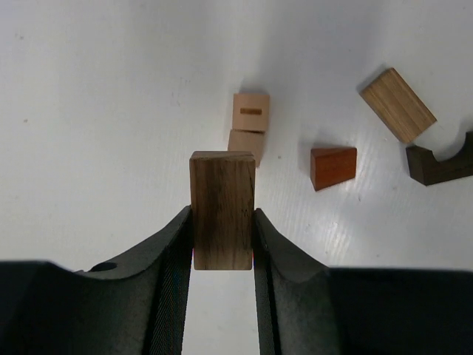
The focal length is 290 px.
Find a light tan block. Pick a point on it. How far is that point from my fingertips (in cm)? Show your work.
Where the fingertips would meet: pixel (223, 213), depth ≈ 14.9 cm
Light tan block: pixel (250, 106), depth ≈ 24.0 cm
Ahead = object depth - fingertip depth = 24.0 - 14.9 = 9.1 cm
Right of the fingertips ≈ 1.8 cm
Down from the fingertips ≈ -7.8 cm
Total distance = sqrt(ahead^2 + right^2 + down^2) = sqrt(9.1^2 + 1.8^2 + (-7.8)^2) = 12.1 cm
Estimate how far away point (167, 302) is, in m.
0.089
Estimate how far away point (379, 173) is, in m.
0.268
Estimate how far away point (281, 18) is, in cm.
24.5
